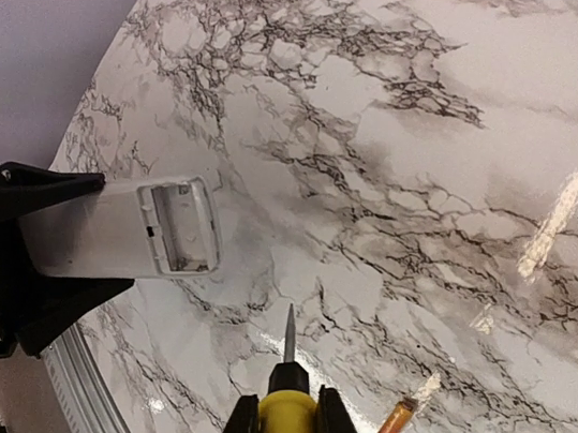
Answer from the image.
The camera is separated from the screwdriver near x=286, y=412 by 0.09 m.
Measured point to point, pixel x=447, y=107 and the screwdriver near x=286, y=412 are 0.18 m apart.
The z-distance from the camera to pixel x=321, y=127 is 0.24 m.
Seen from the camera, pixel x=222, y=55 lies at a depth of 0.32 m.
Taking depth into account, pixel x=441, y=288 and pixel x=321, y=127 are 0.13 m apart.
